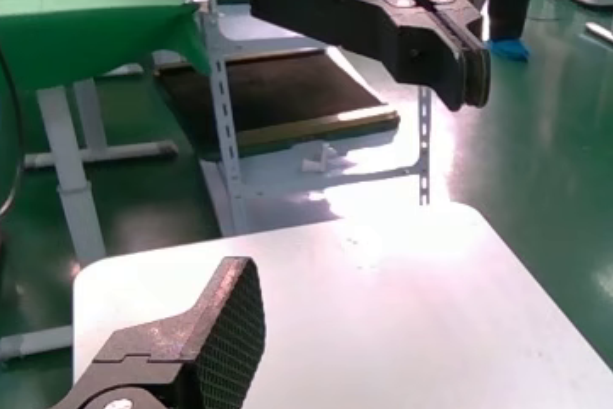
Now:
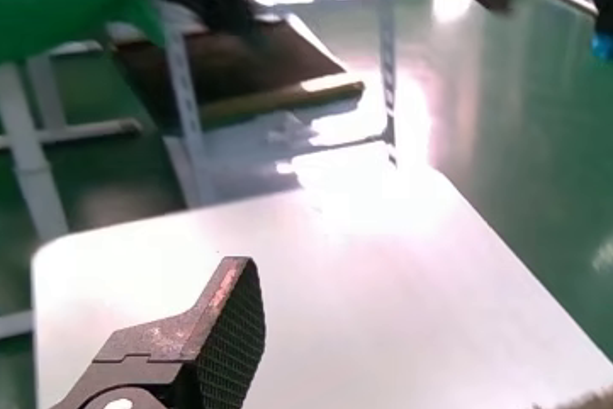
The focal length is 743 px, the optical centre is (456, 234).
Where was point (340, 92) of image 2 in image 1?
[375, 123]
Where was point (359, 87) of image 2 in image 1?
[393, 118]
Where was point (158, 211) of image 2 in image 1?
[193, 235]
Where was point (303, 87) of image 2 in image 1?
[339, 117]
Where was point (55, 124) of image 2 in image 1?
[96, 144]
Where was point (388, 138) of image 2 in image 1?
[421, 171]
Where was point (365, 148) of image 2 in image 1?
[399, 181]
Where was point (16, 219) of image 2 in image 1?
[55, 237]
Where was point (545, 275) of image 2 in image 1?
[572, 312]
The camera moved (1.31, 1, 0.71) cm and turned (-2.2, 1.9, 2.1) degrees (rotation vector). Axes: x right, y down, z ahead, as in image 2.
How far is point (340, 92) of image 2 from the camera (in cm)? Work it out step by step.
Match in image 1: (375, 123)
Lens distortion: small
Without the rotation = (375, 123) rotated by (2.2, -1.9, -2.1) degrees = (345, 97)
Disparity in x = 345 - 340 = 5 px, too small to triangulate
Estimated depth ~ 193.3 cm
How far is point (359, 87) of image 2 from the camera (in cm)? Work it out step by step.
Match in image 1: (393, 118)
Lens distortion: small
Without the rotation = (393, 118) rotated by (2.2, -1.9, -2.1) degrees = (363, 91)
Disparity in x = 363 - 359 = 4 px, too small to triangulate
Estimated depth ~ 196.7 cm
